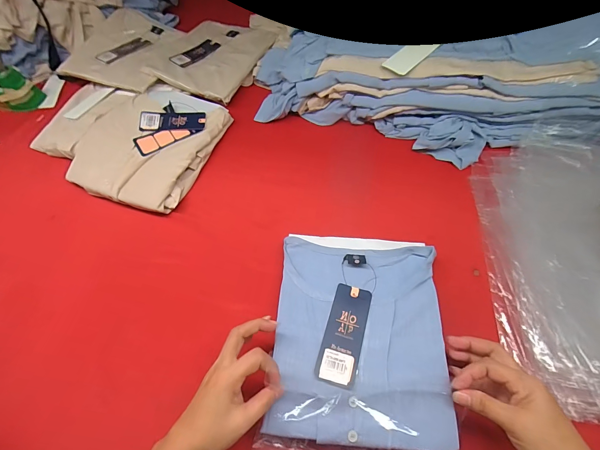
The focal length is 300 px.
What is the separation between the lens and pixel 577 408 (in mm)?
345

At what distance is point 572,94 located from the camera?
0.490 m

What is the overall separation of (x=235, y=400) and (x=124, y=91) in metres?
0.649

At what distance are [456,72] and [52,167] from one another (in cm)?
75.4

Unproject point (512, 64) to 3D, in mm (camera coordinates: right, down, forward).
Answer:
(364, -276, 517)

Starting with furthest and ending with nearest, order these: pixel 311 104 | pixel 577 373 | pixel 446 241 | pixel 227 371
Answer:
1. pixel 311 104
2. pixel 446 241
3. pixel 577 373
4. pixel 227 371

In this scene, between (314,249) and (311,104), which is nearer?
(314,249)

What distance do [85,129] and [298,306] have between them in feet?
1.803

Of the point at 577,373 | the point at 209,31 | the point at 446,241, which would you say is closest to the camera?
the point at 577,373

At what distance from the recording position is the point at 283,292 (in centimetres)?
40.8

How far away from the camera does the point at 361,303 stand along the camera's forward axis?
39.5 cm

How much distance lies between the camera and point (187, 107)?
1.980ft

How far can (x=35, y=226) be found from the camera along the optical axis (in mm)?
511

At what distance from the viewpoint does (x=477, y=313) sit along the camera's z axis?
1.381 feet

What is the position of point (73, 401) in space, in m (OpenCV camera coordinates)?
(-0.293, 0.229, 0.389)

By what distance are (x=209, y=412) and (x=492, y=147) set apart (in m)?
0.608

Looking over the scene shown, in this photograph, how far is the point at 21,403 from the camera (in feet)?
1.264

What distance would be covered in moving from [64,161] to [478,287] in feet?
2.478

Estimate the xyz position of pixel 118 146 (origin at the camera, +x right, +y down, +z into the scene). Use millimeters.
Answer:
(-333, -144, 553)

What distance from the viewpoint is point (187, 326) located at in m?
0.452

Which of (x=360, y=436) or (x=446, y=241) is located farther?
(x=446, y=241)

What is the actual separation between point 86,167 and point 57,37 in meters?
0.407

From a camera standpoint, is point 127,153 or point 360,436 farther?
point 127,153
